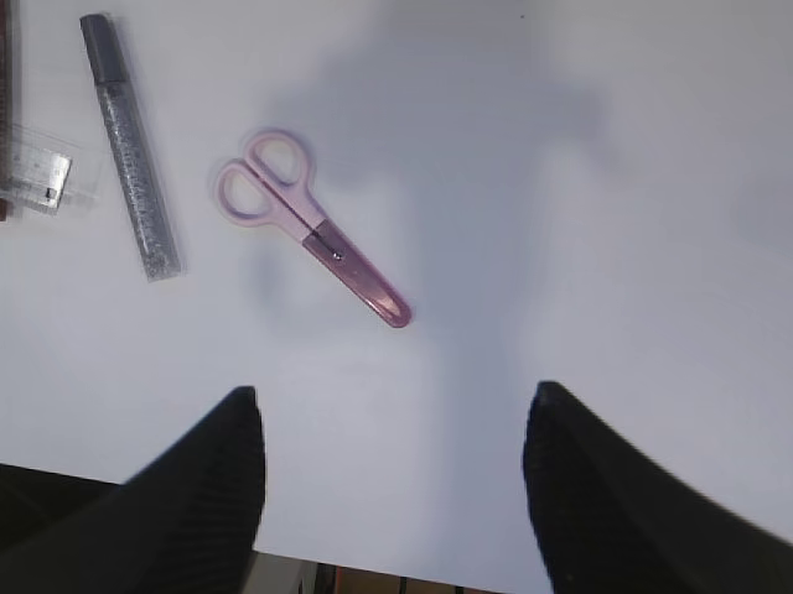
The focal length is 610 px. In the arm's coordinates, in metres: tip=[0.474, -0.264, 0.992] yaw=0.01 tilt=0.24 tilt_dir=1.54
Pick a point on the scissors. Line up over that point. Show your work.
Scissors: pixel (293, 210)
Where the gripper would land: (382, 250)
Error right in the picture ≈ -0.045 m
Error up in the picture ≈ 0.020 m
Picture right, in the arm's axes = (cos(yaw), sin(yaw)) = (cos(0.01), sin(0.01)) = (1.000, 0.010)
Picture up, in the arm's axes = (-sin(yaw), cos(yaw)) = (-0.010, 1.000)
Move = error right · picture right + error up · picture up = -0.045 · (1.000, 0.010) + 0.020 · (-0.010, 1.000) = (-0.045, 0.020) m
New position = tip + move = (0.474, -0.264) + (-0.045, 0.020) = (0.429, -0.244) m
Length of the move = √((-0.045)² + 0.020²) = 0.049 m
Lined up to begin with (within 0.02 m)? 0.049 ≥ 0.02, so no
